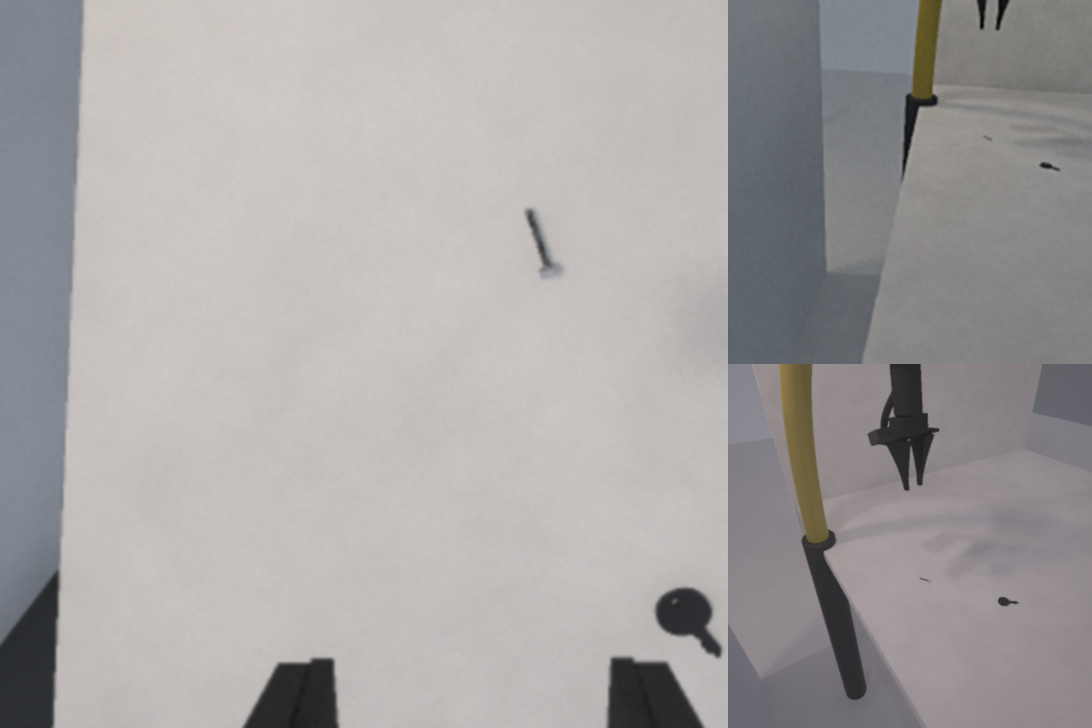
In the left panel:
1. Hey, is the hand aimed at the bolt to within about 0.05 meters? Answer yes or no.
Yes.
2. How far are you from the key? Measure from the fingertips. Reply in plain English.
I estimate 0.304 meters.
3. Distance from the jaw tips to the bolt along the approach axis? Reply in plain English.
Approx. 0.229 meters.
